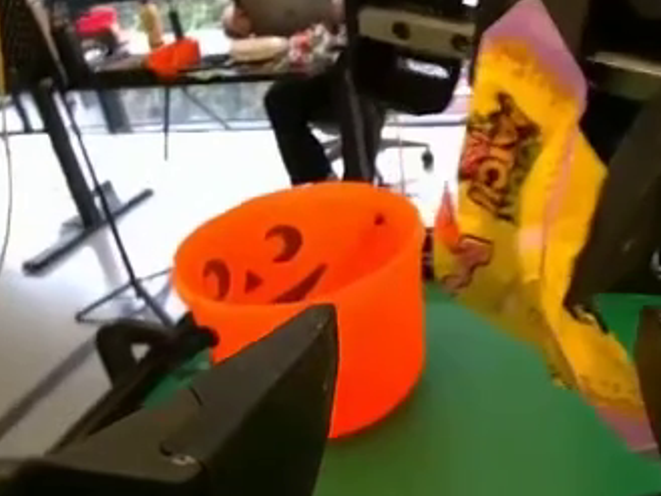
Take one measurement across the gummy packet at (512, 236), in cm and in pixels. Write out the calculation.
Physical size ≈ 2.8 cm
Opposite edges: (435, 250), (587, 223)
Apparent size = √((587 − 435)² + (250 − 223)²) = 154 px
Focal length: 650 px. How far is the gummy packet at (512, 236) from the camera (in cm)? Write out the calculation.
Depth = focal length × physical size ÷ apparent size = 650 × 2.8 ÷ 154 = 11.8 cm
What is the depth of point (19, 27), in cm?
191.3
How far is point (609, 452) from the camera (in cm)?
41.6
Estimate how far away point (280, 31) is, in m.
2.143
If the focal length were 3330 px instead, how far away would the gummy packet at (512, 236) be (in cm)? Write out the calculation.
Depth = focal length × physical size ÷ apparent size = 3330 × 2.8 ÷ 154 = 60.5 cm
